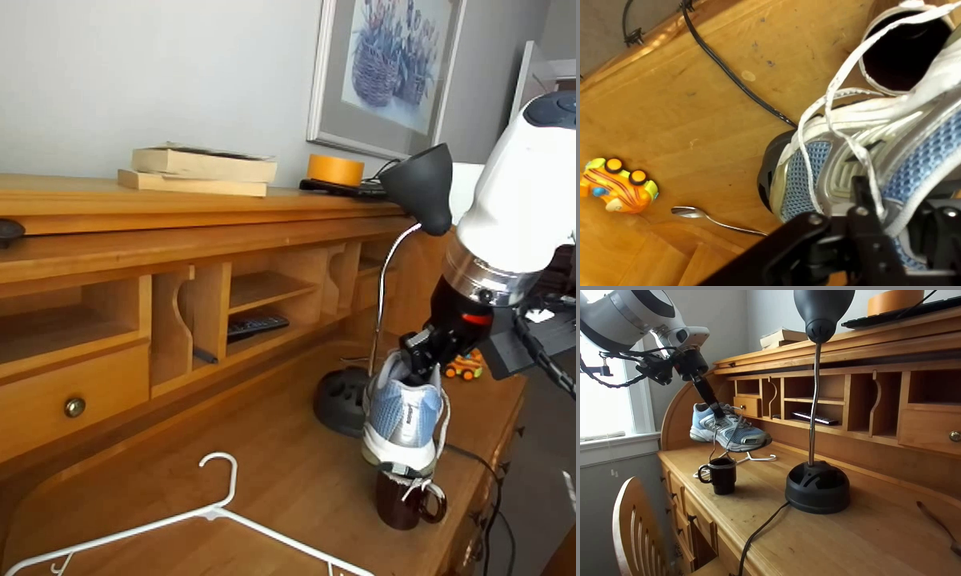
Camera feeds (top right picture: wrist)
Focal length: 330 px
Before I pick it up, is the orange toy seen at (620, 184) wider than 0.2 meters?
A: No B: Yes
A
